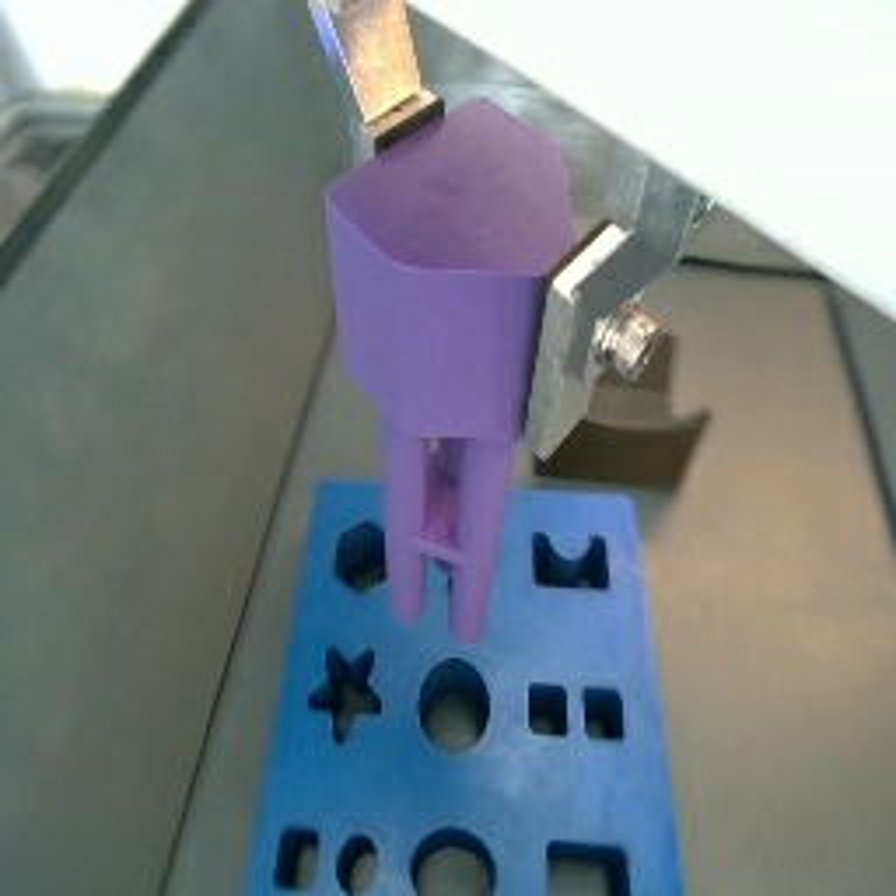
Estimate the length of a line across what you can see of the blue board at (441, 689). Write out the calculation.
Actual size ≈ 22.4 cm
Edge pixels: (285, 689), (656, 689)
Size in pixels = 656 - 285 = 371 px
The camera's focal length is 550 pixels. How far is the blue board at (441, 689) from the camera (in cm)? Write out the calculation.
Depth = focal length × actual size / size in pixels = 550 × 22.4 / 371 = 33.2 cm
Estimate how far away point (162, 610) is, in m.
0.362
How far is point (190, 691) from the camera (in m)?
0.364
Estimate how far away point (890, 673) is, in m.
0.376
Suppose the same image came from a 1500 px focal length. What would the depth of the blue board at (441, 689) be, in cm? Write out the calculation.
Depth = focal length × actual size / size in pixels = 1500 × 22.4 / 371 = 90.6 cm
